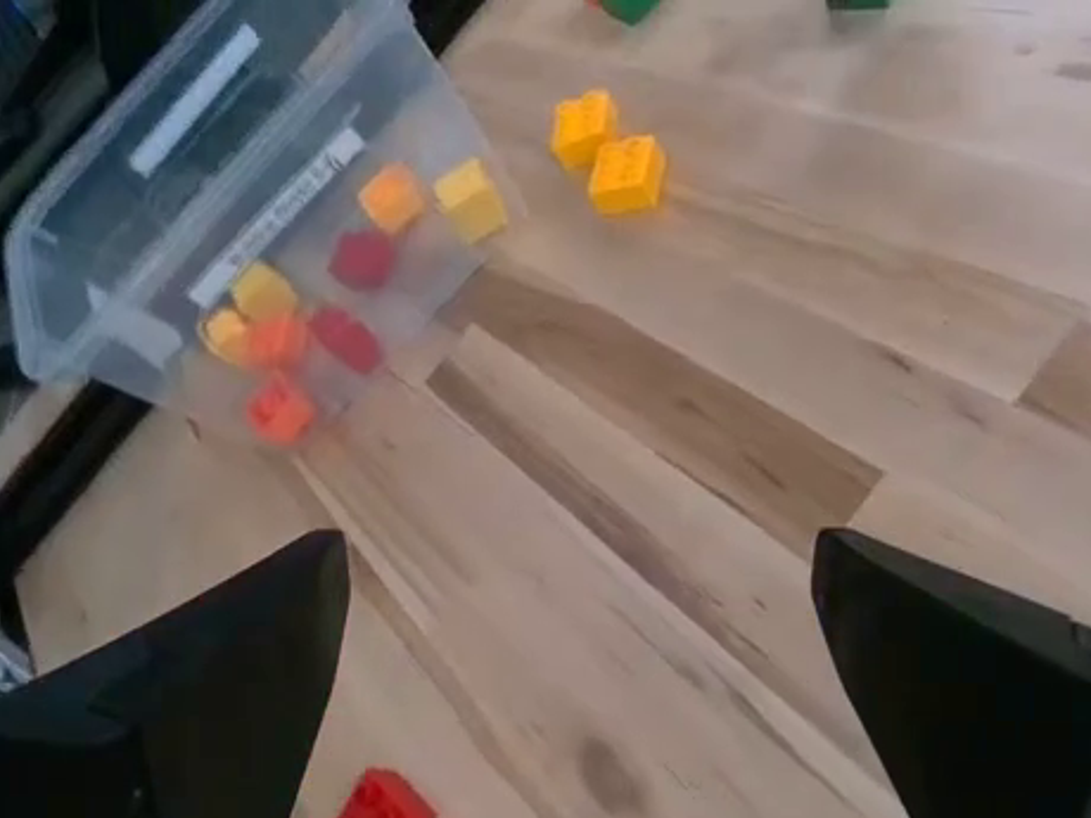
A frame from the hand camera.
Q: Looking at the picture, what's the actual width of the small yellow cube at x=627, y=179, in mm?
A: 37 millimetres.
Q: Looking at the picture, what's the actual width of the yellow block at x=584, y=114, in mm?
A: 35 millimetres.
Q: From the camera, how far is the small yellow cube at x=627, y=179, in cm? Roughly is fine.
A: 39 centimetres.
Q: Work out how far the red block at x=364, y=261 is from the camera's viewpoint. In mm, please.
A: 398 millimetres.
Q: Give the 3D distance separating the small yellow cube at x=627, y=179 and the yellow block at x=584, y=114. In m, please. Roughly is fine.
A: 0.06 metres.
